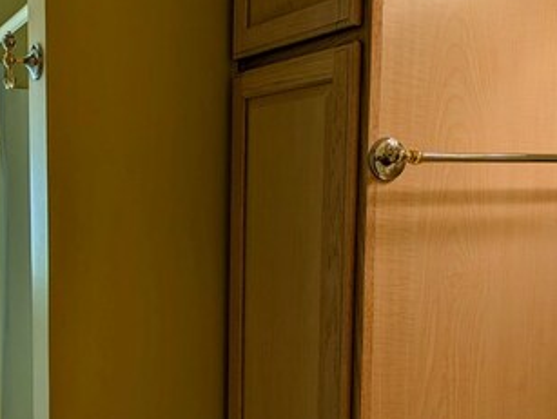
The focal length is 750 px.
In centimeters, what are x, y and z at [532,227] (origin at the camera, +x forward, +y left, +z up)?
(134, -42, -3)

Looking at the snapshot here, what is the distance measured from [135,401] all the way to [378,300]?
1.75ft

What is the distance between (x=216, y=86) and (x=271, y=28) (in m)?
0.19

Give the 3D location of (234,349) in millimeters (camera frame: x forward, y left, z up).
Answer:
(1466, 86, -276)

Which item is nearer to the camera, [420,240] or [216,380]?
[420,240]

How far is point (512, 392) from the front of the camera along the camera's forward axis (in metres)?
1.32

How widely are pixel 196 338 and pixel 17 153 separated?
4.95 feet

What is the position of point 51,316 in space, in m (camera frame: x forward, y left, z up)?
(1.32, 0.41, -0.19)

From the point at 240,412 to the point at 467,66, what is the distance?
2.44 feet

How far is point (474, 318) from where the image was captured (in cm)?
128

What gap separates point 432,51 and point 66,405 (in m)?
0.87

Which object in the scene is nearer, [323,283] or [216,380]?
[323,283]

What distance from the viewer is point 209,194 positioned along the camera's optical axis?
149cm

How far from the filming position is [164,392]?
1432 mm

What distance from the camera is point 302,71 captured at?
1.27 meters

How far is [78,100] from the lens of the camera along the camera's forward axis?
4.45 feet

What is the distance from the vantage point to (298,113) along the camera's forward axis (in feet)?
4.24

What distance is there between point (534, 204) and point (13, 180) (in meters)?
1.92

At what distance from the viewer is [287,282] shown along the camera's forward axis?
1311 mm

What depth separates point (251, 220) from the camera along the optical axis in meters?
1.42

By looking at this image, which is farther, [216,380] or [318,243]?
[216,380]
